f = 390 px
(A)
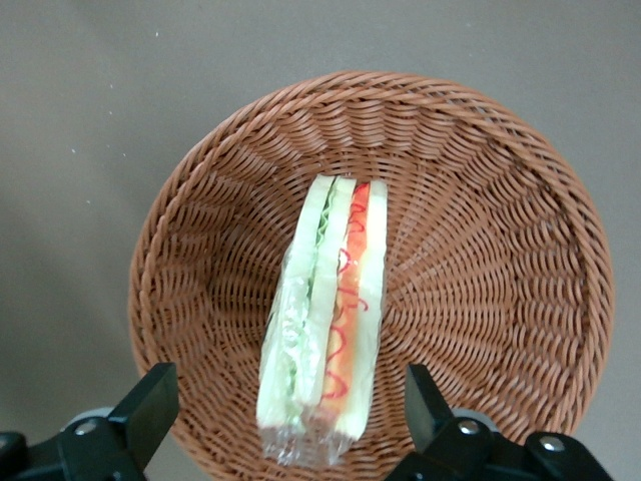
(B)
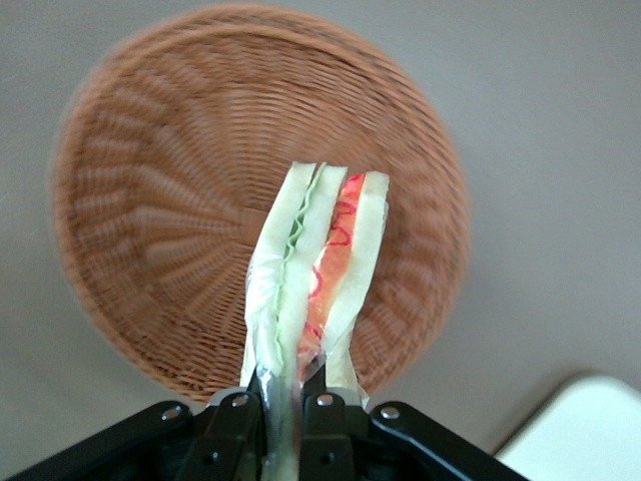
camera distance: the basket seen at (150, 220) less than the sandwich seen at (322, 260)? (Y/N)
N.
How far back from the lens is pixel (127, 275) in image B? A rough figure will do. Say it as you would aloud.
Three hundred nineteen millimetres.
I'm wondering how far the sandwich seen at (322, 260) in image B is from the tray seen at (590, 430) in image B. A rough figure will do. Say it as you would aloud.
Three hundred sixty millimetres.
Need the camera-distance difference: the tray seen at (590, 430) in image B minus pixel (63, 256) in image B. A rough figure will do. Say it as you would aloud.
Sixty-six millimetres.
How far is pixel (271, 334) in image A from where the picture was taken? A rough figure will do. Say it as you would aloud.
One hundred ninety-three millimetres.
